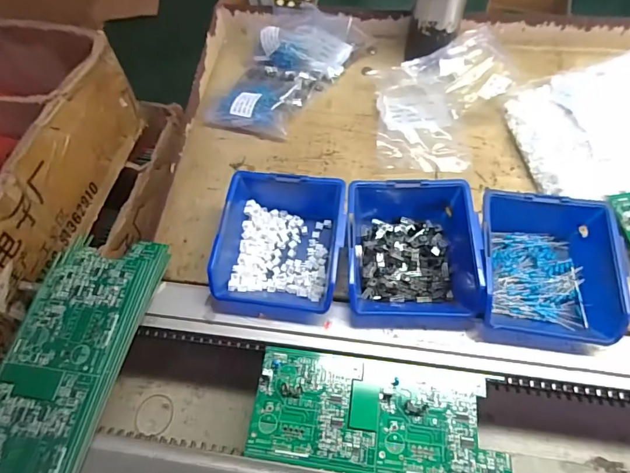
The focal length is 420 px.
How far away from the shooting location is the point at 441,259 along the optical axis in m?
0.431

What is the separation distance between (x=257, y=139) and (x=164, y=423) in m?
0.348

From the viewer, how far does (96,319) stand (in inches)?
14.94

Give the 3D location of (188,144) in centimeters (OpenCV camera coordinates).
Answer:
(-15.7, -11.3, 51.6)

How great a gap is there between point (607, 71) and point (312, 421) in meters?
0.516

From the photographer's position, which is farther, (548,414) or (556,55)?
(556,55)

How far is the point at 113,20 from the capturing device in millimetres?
1659

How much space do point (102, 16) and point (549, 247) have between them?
5.970 ft

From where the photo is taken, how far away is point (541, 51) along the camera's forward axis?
0.570 m

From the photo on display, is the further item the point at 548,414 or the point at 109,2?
the point at 109,2

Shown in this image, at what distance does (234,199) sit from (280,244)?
0.229 ft

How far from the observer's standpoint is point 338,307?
41.1 cm

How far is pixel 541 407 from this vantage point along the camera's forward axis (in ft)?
1.498

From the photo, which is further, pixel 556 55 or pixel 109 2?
pixel 109 2

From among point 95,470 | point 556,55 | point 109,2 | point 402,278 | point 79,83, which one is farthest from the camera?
point 109,2

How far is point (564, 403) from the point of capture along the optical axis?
45.6 cm

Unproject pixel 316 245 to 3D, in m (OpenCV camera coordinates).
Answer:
(0.002, 0.010, 0.448)

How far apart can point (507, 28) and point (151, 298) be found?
1.841 ft

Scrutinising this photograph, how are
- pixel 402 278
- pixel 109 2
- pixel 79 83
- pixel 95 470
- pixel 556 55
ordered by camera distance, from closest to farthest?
1. pixel 95 470
2. pixel 402 278
3. pixel 79 83
4. pixel 556 55
5. pixel 109 2

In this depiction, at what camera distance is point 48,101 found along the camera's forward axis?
0.440 metres

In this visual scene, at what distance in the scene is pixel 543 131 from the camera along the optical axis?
48.5cm

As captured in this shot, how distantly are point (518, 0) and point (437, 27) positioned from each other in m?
1.157

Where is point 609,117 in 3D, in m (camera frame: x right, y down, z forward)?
(0.331, -0.133, 0.468)
